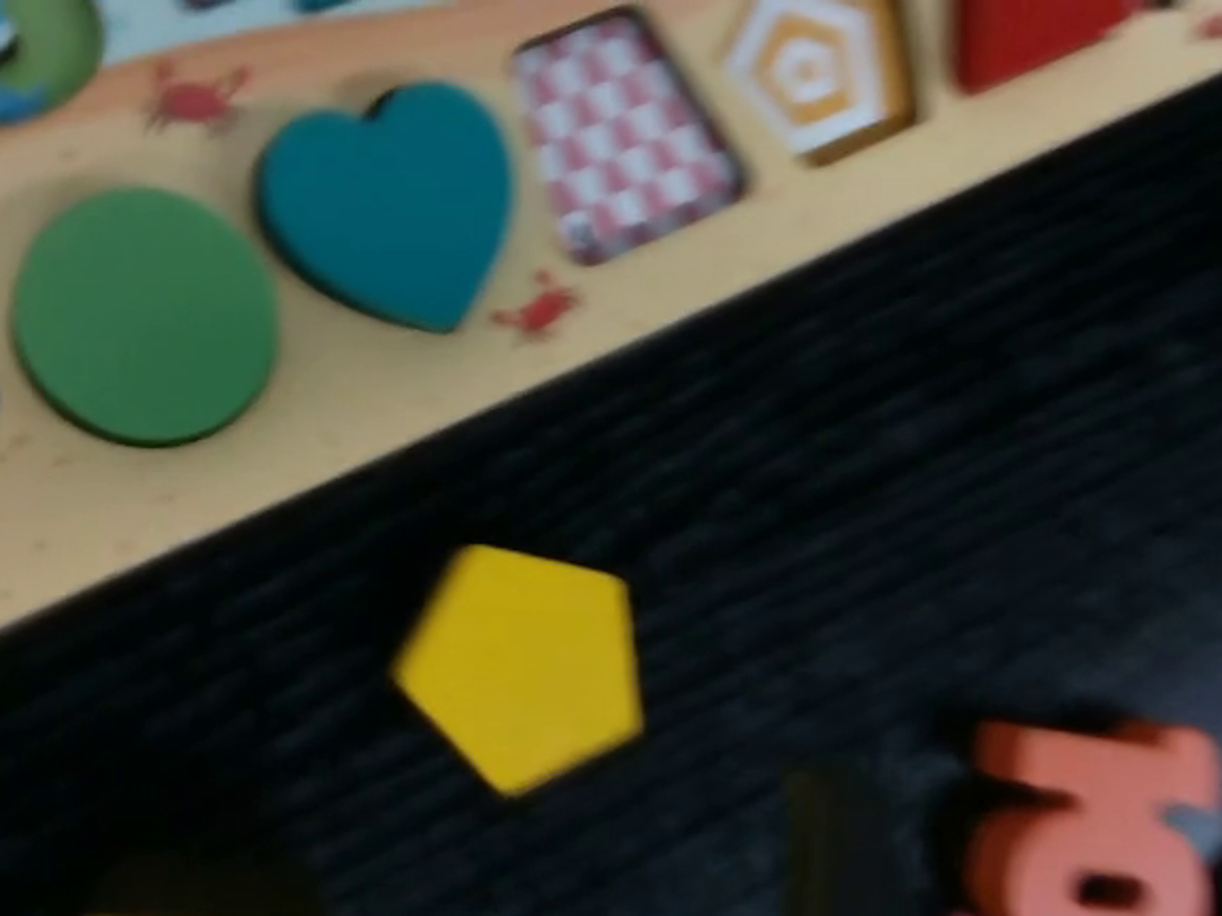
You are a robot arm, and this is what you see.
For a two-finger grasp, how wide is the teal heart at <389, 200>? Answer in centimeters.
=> ~3.5 cm.
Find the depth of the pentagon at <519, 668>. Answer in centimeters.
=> ~18.5 cm.
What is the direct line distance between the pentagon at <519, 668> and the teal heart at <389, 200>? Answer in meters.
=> ~0.070 m.
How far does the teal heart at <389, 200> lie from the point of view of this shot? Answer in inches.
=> ~7.3 in.
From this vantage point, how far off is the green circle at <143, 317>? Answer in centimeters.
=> ~17.3 cm.
